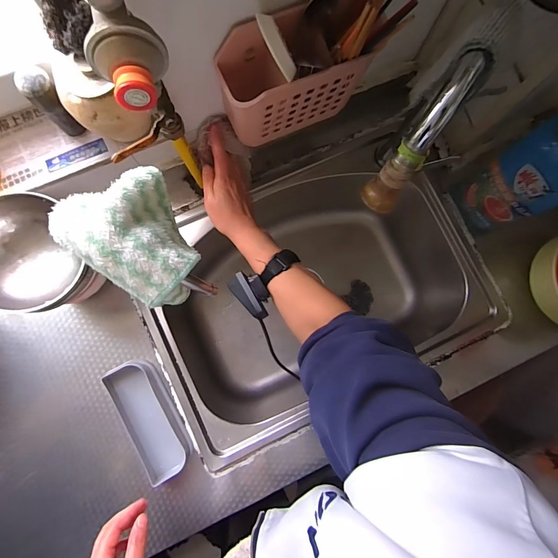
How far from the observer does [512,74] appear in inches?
16.73

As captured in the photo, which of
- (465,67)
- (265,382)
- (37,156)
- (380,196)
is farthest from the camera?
(265,382)

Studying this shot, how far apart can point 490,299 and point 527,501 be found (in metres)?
0.453

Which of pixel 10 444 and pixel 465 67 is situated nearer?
pixel 465 67

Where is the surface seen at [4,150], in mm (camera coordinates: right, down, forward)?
(-381, -179, 456)

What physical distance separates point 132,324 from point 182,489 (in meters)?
0.275

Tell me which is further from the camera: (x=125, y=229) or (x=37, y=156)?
(x=37, y=156)

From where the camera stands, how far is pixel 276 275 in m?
0.442

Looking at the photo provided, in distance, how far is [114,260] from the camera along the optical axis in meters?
0.232

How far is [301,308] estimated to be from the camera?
1.359ft

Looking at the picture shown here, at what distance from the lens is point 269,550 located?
0.296 meters

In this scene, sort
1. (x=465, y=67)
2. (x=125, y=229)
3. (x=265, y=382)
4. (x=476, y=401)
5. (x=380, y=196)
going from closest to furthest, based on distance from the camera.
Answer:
(x=125, y=229)
(x=465, y=67)
(x=380, y=196)
(x=265, y=382)
(x=476, y=401)

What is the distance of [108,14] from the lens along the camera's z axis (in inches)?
9.41

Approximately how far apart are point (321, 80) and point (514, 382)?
0.999 m

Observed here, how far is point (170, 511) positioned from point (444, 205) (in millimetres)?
691

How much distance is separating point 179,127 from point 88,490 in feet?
1.838

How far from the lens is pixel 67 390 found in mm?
528

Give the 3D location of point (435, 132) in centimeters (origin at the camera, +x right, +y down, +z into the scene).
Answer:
(14.3, -13.4, 29.9)

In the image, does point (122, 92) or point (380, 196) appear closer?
point (122, 92)

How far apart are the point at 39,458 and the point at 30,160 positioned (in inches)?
17.98

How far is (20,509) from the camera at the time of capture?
1.670ft

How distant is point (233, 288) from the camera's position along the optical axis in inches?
17.95

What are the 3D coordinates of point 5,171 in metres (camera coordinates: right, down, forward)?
(-0.378, -0.149, 0.452)
